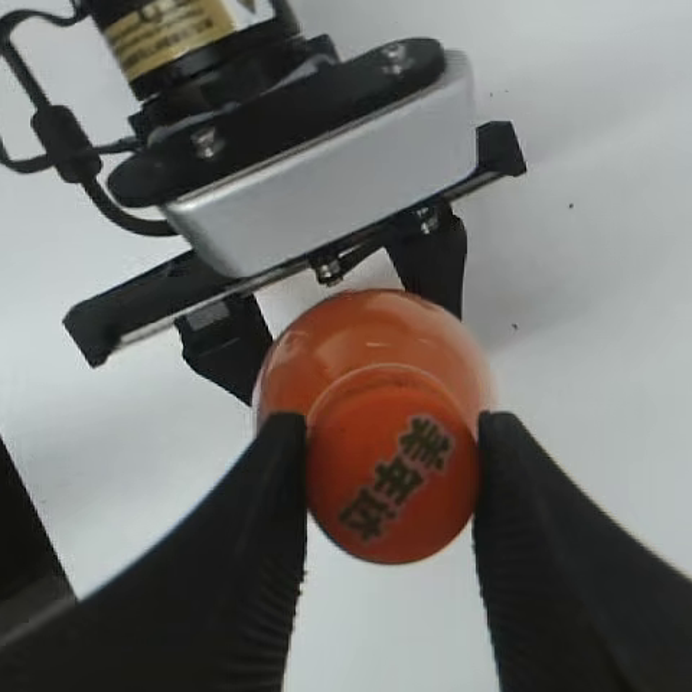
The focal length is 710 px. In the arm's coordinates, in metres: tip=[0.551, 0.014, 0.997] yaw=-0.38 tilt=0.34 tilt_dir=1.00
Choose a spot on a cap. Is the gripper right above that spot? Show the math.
Cap: at (391, 482)
Spot straight below the gripper: (394, 469)
Error right in the image ≈ -0.002 m
Error up in the image ≈ 0.001 m
Image right, in the arm's axes = (cos(yaw), sin(yaw)) = (cos(-0.38), sin(-0.38)) = (0.929, -0.371)
Image up, in the arm's axes = (-sin(yaw), cos(yaw)) = (0.371, 0.929)
Move = error right × image right + error up × image up = -0.002 × (0.929, -0.371) + 0.001 × (0.371, 0.929) = (-0.001, 0.002) m
Goal = tip + move = (0.551, 0.014) + (-0.001, 0.002) = (0.550, 0.016) m
Distance to move = √((-0.001)² + 0.002²) = 0.002 m
Lined up (within 0.02 m)? 0.002 < 0.02, so yes
